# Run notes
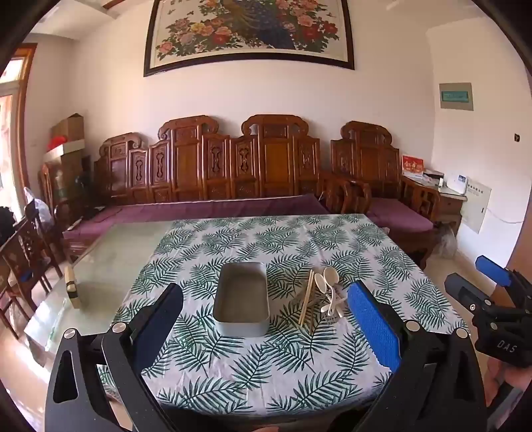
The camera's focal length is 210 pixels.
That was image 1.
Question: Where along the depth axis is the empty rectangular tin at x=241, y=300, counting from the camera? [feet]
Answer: 1.6

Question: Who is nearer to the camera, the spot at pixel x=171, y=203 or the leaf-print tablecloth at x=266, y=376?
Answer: leaf-print tablecloth at x=266, y=376

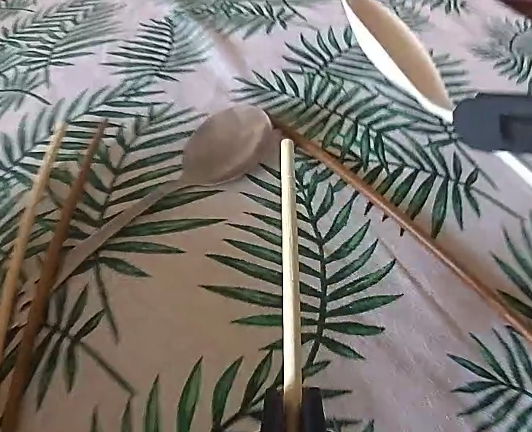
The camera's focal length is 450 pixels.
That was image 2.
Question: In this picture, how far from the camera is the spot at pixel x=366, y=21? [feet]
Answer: 0.5

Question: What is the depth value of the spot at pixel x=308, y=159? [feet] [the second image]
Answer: 0.8

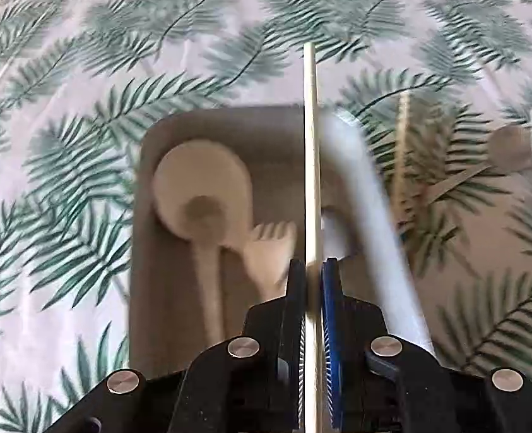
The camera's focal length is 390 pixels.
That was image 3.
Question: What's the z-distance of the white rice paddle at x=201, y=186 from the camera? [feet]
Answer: 0.7

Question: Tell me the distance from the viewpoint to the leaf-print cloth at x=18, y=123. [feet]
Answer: 0.9

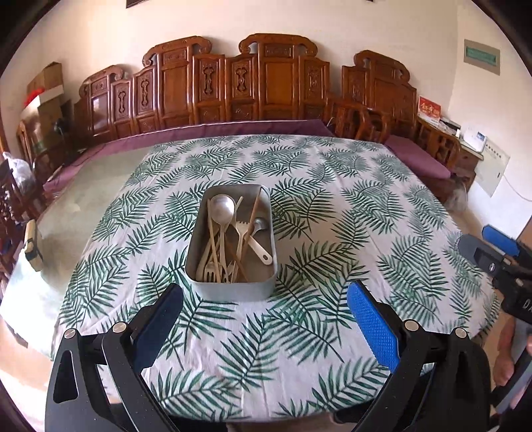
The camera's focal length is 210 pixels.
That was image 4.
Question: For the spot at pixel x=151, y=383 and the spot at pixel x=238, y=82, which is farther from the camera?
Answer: spot at pixel x=238, y=82

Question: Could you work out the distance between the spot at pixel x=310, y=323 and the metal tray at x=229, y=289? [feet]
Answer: 0.4

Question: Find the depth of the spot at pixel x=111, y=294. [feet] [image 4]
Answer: 0.8

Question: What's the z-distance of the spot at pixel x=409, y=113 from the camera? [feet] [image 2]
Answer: 0.9

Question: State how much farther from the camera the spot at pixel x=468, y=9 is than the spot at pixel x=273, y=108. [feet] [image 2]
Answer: 0.5

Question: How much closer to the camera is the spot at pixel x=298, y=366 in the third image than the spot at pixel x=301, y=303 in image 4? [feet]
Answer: 0.6

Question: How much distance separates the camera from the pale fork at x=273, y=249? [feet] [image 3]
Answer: 0.6

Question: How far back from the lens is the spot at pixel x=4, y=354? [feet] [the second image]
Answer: 0.5

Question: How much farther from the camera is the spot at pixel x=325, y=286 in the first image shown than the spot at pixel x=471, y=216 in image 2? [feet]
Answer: 1.0

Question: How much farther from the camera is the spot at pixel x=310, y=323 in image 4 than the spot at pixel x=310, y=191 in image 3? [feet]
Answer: 0.3

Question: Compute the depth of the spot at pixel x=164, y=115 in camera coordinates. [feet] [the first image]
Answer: 4.5

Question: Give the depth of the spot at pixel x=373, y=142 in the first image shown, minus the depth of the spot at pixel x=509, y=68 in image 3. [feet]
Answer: 3.7

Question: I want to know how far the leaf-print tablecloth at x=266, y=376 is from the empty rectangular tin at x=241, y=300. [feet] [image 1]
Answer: 0.7

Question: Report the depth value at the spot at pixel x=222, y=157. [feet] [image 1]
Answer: 4.9

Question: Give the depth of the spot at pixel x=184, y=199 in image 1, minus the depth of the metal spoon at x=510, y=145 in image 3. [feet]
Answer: 4.2

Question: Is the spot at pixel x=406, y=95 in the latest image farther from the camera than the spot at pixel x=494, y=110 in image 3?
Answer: yes

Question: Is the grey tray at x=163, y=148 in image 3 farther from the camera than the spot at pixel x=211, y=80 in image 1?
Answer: no

